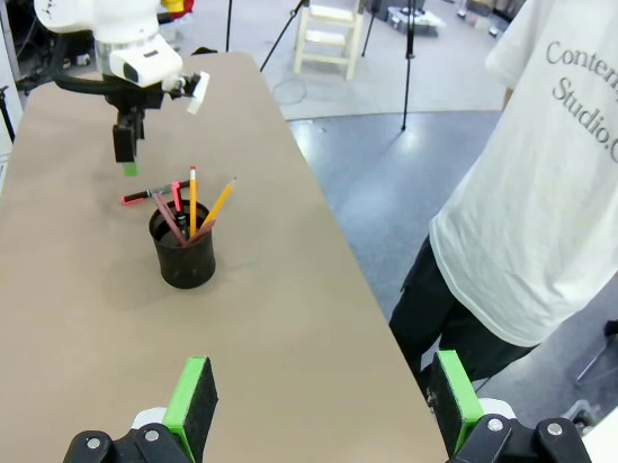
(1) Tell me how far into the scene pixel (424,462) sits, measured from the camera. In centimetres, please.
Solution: 44.0
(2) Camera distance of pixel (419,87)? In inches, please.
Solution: 116.3
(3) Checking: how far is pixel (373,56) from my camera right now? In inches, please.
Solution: 125.4
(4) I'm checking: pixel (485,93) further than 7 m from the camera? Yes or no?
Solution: no
